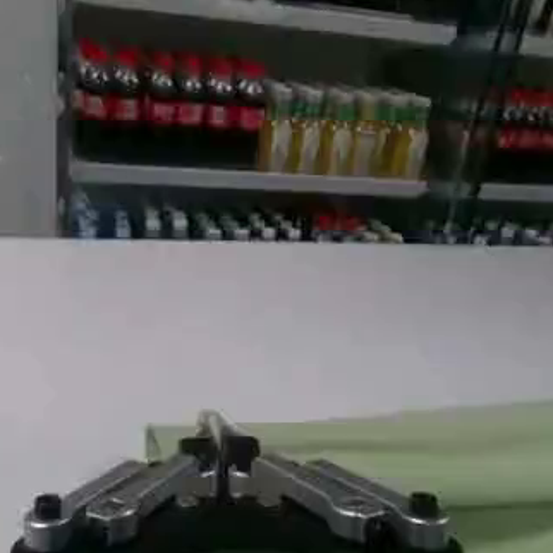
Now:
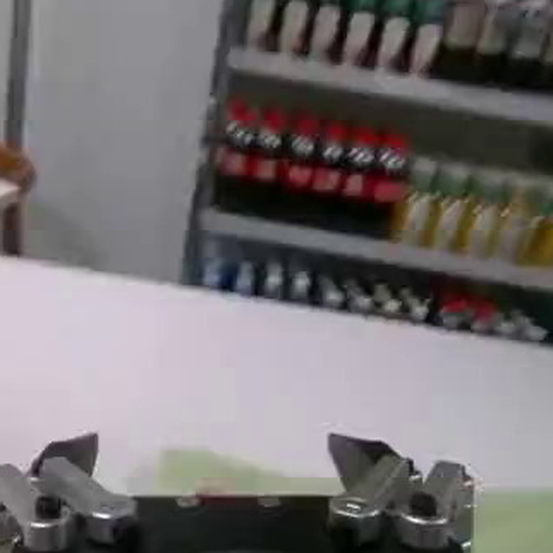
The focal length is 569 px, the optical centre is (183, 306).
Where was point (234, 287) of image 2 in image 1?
[116, 236]
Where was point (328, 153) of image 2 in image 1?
[189, 86]
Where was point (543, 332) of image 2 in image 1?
[400, 237]
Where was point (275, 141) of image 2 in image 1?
[133, 79]
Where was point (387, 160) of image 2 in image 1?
[246, 88]
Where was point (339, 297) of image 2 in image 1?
[218, 232]
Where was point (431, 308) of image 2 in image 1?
[304, 229]
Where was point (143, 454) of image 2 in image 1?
[99, 423]
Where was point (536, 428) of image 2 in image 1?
[452, 319]
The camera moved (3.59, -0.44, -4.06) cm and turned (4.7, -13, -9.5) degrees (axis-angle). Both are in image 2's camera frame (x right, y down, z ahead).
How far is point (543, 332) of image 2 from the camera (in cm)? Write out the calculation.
In image 1: (400, 237)
Lens distortion: small
Without the rotation = (400, 237) rotated by (-4.7, 13, 9.5) degrees = (569, 331)
Shift in x = 569 - 543 = 26 px
Pixels from centre = 569 - 183 = 386 px
Depth = (focal length × move right - pixels from centre × move ahead) / shift = (569 × 3.59 - 386 × (-4.06)) / 26 = (2042.71 - (-1567.16)) / 26 = 3609.87 / 26 = 138.8 cm
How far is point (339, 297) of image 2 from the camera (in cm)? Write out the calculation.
In image 1: (218, 232)
Lens distortion: small
Without the rotation = (218, 232) rotated by (-4.7, 13, 9.5) degrees = (359, 295)
Shift in x = 359 - 339 = 20 px
Pixels from centre = 359 - 183 = 176 px
Depth = (focal length × move right - pixels from centre × move ahead) / shift = (569 × 3.59 - 176 × (-4.06)) / 20 = (2042.71 - (-714.56)) / 20 = 2757.27 / 20 = 137.9 cm
